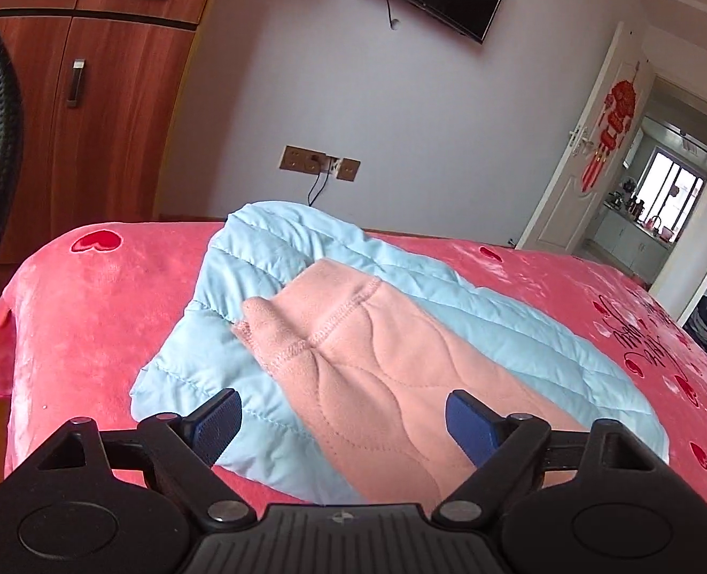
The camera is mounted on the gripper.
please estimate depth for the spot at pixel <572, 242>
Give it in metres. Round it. 2.54
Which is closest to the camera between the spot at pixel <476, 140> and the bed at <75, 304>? bed at <75, 304>
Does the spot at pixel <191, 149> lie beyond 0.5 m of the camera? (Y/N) Y
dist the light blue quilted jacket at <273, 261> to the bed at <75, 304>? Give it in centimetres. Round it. 14
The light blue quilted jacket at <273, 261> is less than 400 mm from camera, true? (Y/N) Y
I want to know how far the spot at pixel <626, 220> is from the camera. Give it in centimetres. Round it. 448
